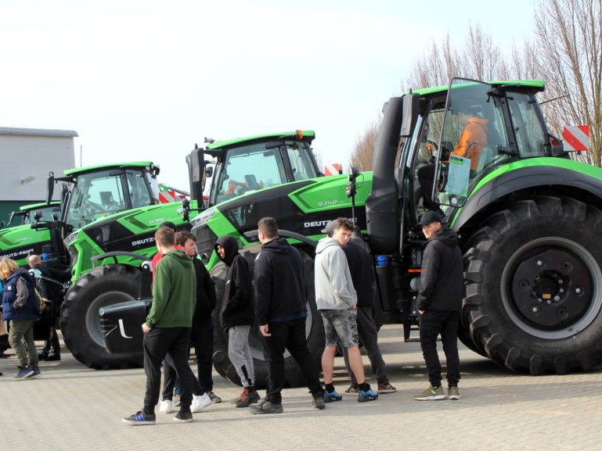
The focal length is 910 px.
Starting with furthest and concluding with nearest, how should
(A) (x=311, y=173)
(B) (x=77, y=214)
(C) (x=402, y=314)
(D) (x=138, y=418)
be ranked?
(B) (x=77, y=214) > (A) (x=311, y=173) > (C) (x=402, y=314) > (D) (x=138, y=418)

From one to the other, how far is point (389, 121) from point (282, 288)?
8.23 ft

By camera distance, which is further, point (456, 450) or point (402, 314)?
point (402, 314)

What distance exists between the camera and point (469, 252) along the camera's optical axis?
9.54 m

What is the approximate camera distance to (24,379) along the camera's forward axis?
12.1m

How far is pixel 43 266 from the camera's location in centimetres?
1537

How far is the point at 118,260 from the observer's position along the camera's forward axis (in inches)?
528

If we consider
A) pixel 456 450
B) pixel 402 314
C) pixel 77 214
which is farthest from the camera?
pixel 77 214

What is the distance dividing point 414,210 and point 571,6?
12.2m

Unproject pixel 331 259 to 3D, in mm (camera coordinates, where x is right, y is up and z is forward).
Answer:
(290, -328, 8650)

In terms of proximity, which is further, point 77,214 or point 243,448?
point 77,214

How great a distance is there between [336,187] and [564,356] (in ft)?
10.2

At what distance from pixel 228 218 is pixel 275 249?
2175 millimetres

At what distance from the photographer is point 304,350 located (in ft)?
27.8

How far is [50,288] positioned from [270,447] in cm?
764

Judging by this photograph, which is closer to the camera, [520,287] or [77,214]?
[520,287]

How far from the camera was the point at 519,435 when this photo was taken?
6.97 meters

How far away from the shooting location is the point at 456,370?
28.3 feet

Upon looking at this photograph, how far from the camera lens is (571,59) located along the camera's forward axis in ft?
66.6

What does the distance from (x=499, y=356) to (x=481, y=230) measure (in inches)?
52.1

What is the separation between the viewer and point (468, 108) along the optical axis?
996 centimetres

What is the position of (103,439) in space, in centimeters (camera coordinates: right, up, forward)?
(-167, -181, 760)

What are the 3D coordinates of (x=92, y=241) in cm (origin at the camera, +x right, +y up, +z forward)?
(-314, -25, 1360)
